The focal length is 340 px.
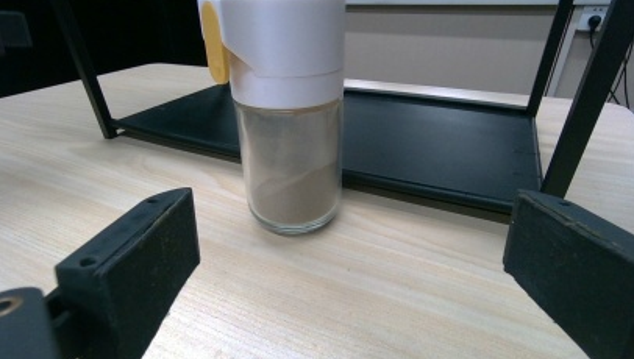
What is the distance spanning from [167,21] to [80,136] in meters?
1.173

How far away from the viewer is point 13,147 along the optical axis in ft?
1.245

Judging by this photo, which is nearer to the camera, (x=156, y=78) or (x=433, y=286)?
(x=433, y=286)

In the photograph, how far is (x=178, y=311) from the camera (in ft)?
0.611

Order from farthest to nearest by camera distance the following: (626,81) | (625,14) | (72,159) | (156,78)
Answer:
(626,81) → (156,78) → (72,159) → (625,14)

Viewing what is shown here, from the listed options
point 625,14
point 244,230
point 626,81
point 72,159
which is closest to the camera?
point 625,14

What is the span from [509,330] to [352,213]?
0.428 feet

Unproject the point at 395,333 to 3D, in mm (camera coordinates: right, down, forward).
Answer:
(41, 81, 178)

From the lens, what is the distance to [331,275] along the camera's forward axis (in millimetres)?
214

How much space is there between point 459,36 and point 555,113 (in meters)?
0.959

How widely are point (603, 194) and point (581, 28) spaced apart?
113.8 cm

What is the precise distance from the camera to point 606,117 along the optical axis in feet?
1.573

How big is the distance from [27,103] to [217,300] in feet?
1.812

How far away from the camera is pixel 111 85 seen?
0.638m

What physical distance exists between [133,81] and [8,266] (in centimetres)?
53.0

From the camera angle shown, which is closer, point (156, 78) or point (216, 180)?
point (216, 180)

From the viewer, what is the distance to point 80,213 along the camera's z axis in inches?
10.54

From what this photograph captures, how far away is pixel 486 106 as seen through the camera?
1.499ft

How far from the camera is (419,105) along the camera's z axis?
47.3 cm

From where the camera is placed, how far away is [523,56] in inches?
48.28

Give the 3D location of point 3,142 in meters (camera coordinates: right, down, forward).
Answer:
(-0.362, -0.043, 0.391)

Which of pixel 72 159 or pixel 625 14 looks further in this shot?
pixel 72 159

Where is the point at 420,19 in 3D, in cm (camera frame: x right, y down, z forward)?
(41.4, -63.9, 134.2)
